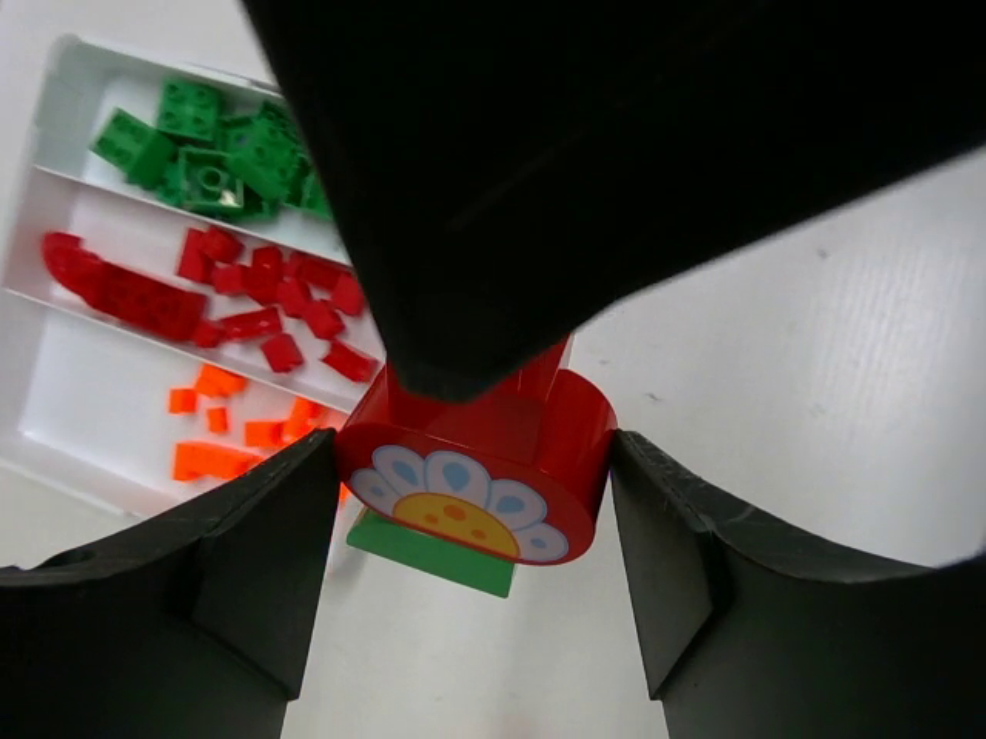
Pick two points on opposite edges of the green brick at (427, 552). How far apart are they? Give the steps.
Real size ≈ 4.4 cm
Edges: (353, 525), (510, 584)
Size in the image = √((510 - 353)² + (584 - 525)²) = 168 px
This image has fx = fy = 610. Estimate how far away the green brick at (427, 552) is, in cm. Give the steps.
Distance from the camera = focal length · real size / size in the image = 610 · 4.4 / 168 = 16.0 cm
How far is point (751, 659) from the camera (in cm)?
6.6
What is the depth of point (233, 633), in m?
0.089
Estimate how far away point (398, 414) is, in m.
0.127
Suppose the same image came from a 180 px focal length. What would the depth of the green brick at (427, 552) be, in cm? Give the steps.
Distance from the camera = focal length · real size / size in the image = 180 · 4.4 / 168 = 4.7 cm
